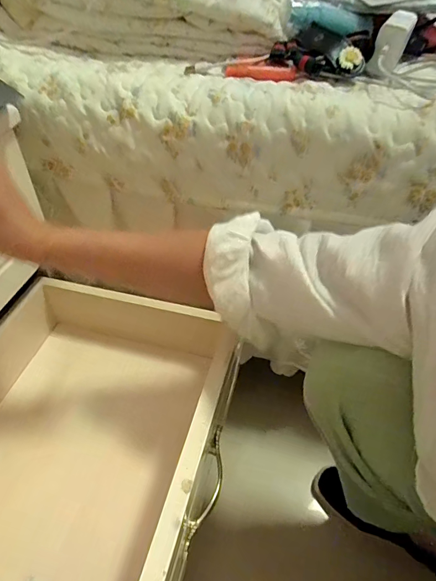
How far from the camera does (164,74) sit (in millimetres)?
490

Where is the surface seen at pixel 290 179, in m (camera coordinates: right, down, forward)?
(0.082, -0.125, 0.464)

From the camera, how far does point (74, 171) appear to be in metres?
0.502

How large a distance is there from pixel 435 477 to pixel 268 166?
0.355 meters

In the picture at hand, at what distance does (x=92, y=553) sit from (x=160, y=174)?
45.4cm

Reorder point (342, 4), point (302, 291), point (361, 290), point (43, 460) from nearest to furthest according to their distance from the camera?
point (361, 290), point (302, 291), point (43, 460), point (342, 4)

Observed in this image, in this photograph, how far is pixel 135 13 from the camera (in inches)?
20.13

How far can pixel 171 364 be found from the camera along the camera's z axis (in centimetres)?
54.5

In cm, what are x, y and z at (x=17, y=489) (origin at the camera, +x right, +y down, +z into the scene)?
(-24.2, 24.0, 41.0)

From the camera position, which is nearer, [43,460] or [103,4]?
[43,460]

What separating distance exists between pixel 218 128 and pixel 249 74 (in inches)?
4.06

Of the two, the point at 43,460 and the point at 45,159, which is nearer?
the point at 43,460

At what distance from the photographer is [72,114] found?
46.4 cm

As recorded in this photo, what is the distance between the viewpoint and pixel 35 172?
1.687 ft

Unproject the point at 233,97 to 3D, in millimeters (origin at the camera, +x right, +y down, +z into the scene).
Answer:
(14, -210, 450)

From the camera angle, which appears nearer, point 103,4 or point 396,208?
point 396,208

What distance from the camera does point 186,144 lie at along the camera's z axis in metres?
0.459

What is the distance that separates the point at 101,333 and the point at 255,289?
13.34 inches

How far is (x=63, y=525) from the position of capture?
39.4 cm

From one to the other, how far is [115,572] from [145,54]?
651 mm

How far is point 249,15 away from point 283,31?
46mm

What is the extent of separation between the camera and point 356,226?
466 millimetres

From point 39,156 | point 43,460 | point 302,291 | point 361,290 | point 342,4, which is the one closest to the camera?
point 361,290
